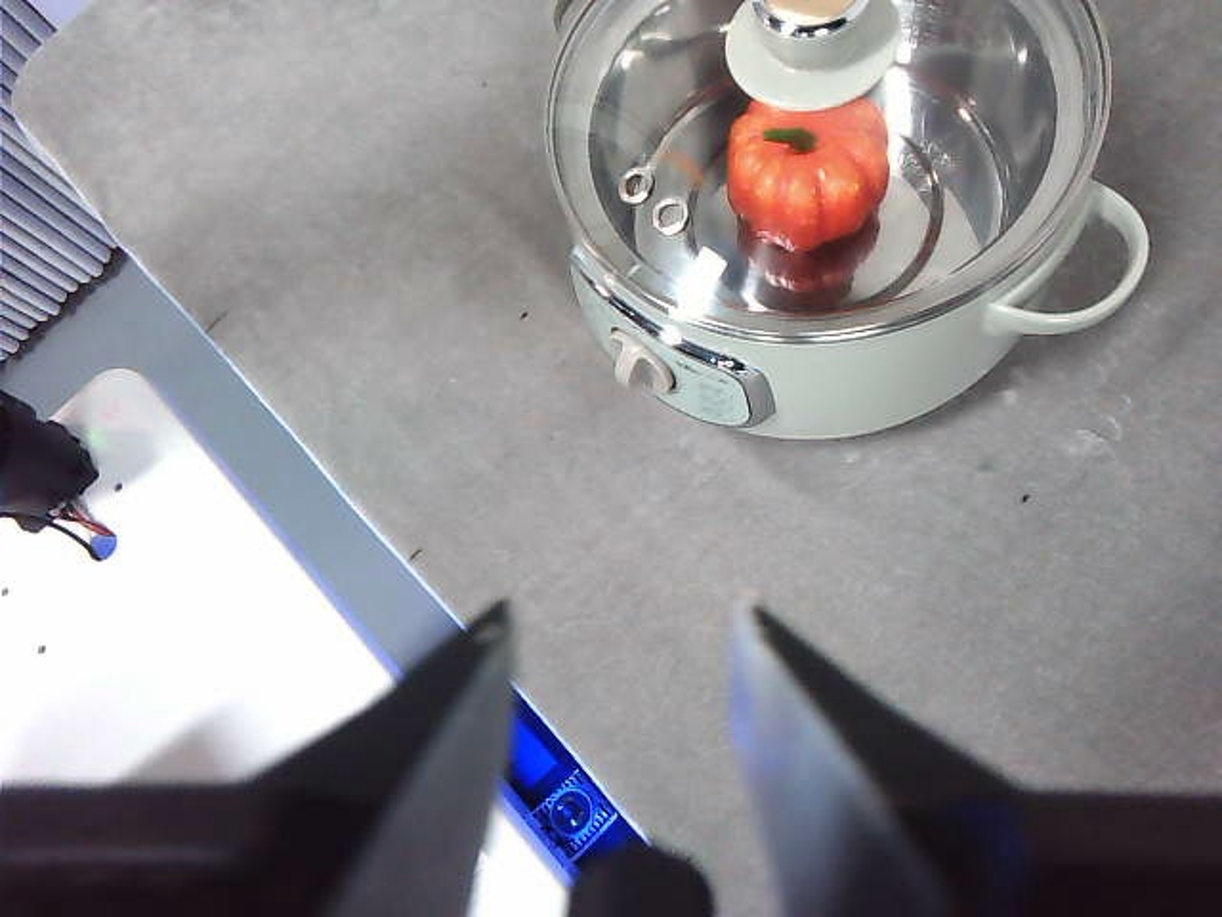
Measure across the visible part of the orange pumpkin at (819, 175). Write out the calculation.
Physical span ~ 7.6 cm
Edges: (728, 177), (888, 174)
Apparent span = sqrt((888 - 728)**2 + (177 - 174)**2) = 160 px
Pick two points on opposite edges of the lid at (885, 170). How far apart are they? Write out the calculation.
Physical span ~ 22.7 cm
Edges: (554, 170), (1091, 170)
Apparent span = 1091 - 554 = 537 px
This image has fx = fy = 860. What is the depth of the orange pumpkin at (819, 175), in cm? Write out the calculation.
Depth = focal length * physical span / apparent span = 860 * 7.6 / 160 = 40.9 cm
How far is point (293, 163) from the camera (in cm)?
60.0
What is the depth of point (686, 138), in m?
0.486
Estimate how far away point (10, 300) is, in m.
1.519
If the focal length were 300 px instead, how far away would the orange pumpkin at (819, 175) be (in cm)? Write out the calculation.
Depth = focal length * physical span / apparent span = 300 * 7.6 / 160 = 14.2 cm
